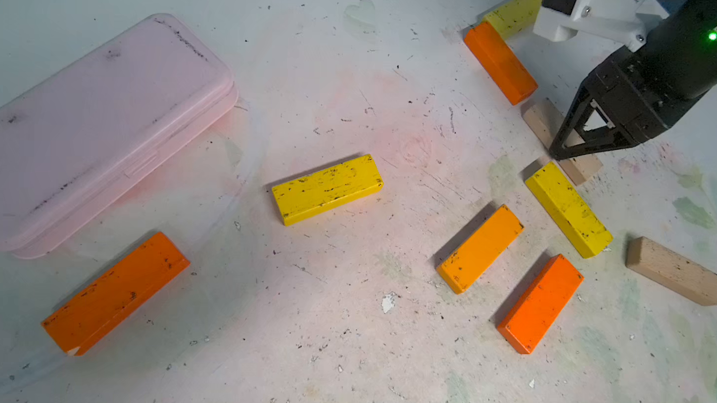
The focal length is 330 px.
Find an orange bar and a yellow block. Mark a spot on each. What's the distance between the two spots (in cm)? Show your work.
Orange bar: at (490, 49), depth ≈ 34.1 cm
Yellow block: at (549, 185), depth ≈ 31.3 cm
Difference across the image ≈ 14.2 cm
Depth difference = 34.1 − 31.3 = 2.8 cm
Straight-line distance = √(difference across the image² + depth difference²) = √(14.2² + 2.8²) = 14.5 cm
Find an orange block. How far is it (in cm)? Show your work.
Position in the image: (111, 298)
Opposite edges: (101, 276), (132, 313)
Size in the image = √((132 − 101)² + (313 − 276)²) = 48 px
Actual size ≈ 3.2 cm
Depth = focal length × actual size ÷ size in the image = 330 × 3.2 ÷ 48 = 22.0 cm
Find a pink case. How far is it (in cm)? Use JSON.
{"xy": [34, 169], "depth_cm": 22.5}
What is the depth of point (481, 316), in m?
0.28
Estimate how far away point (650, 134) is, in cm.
24.3
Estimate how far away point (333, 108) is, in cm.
31.0
